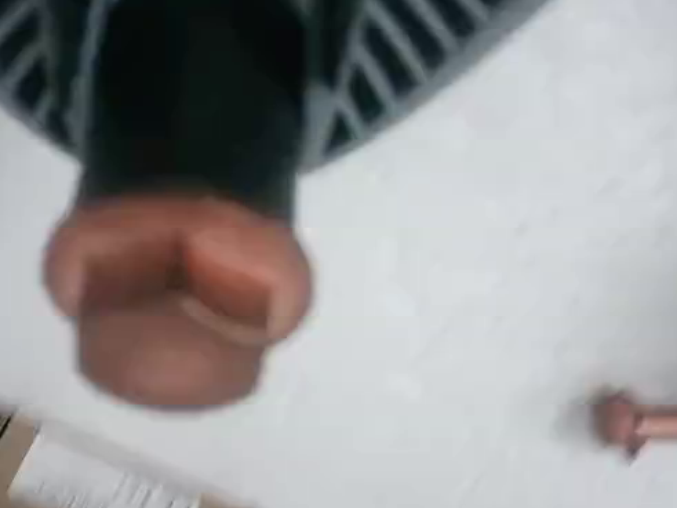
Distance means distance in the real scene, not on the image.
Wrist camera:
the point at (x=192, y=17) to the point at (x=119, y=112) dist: 0.02 m.
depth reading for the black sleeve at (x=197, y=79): 0.11 m.
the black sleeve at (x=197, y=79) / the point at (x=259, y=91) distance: 0.01 m.
